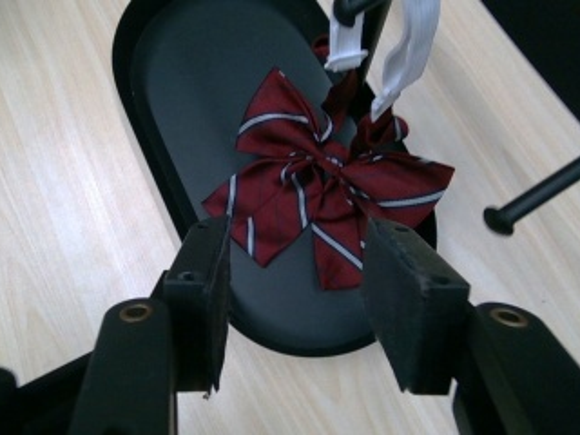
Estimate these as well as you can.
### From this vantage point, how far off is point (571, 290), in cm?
27.2 cm

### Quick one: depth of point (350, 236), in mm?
267 mm

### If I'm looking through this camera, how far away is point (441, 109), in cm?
29.5 cm

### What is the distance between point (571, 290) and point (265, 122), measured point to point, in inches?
9.0 in

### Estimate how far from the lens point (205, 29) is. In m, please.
0.306 m

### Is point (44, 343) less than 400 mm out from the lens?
yes

